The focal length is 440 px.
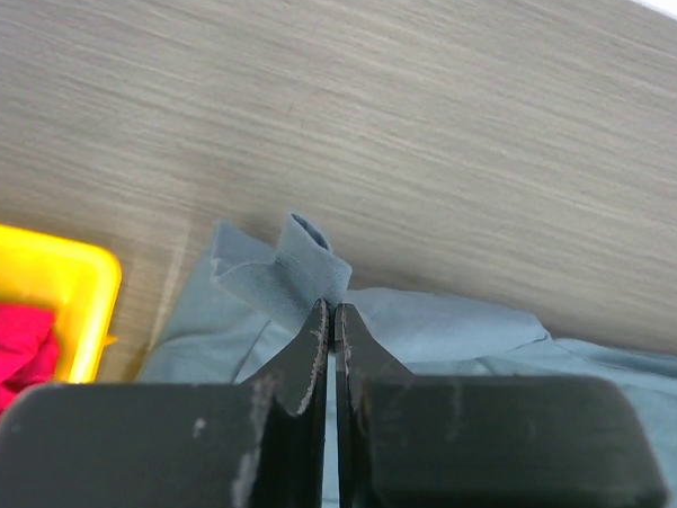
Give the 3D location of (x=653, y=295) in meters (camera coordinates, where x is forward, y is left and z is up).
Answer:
(0.411, -0.300, -0.040)

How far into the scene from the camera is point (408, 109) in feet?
1.244

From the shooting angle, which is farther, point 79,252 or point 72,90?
point 72,90

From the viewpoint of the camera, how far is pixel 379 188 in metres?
0.372

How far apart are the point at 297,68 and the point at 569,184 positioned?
26.4 centimetres

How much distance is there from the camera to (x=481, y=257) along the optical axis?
0.384 metres

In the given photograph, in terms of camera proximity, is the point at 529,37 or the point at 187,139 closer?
the point at 187,139

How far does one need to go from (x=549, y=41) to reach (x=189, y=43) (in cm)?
31.9

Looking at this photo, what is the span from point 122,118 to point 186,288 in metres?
0.140

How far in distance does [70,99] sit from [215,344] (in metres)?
0.217

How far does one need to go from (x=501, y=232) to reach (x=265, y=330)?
0.723 ft

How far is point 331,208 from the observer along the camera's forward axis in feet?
1.196

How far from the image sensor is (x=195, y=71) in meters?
0.352

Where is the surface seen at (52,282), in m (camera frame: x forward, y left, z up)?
(0.326, 0.211, -0.021)

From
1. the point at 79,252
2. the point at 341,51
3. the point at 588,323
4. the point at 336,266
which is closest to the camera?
the point at 336,266

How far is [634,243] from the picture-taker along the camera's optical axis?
0.410 metres

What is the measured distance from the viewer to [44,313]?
312 millimetres

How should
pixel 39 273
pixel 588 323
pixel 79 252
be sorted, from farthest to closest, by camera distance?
pixel 588 323, pixel 39 273, pixel 79 252

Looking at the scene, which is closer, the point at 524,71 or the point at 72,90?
the point at 72,90

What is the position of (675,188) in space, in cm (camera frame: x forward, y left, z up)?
(42.0, -32.7, 6.4)

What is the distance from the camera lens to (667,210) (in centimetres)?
41.7

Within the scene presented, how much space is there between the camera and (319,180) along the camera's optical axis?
0.364 metres
